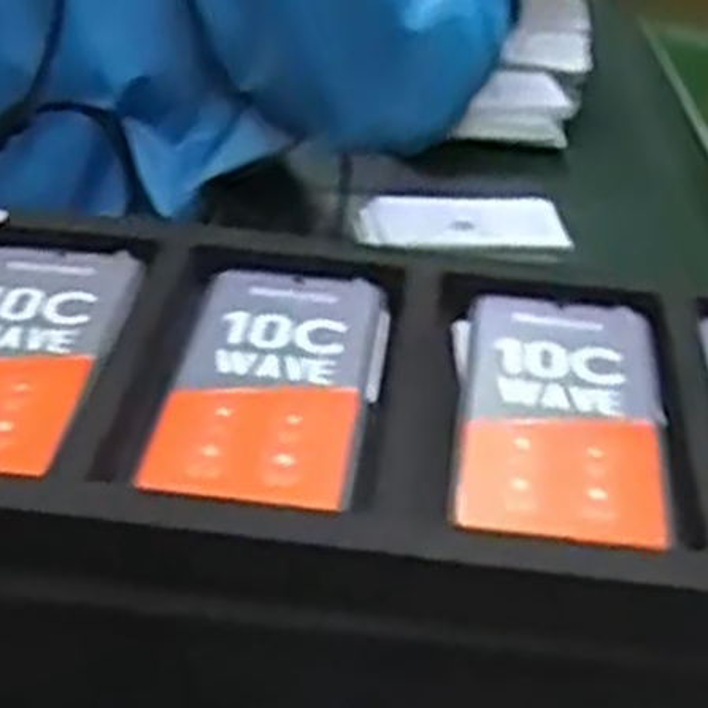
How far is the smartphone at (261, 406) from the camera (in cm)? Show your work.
Edge pixels: (277, 274), (250, 502)
True size parallel to the image plane: about 9.5 cm
Size in the image = sqrt((277 - 250)^2 + (502 - 274)^2) = 230 px
Focal length: about 1260 px
Distance = focal length * true size / size in the image = 1260 * 9.5 / 230 = 52.0 cm
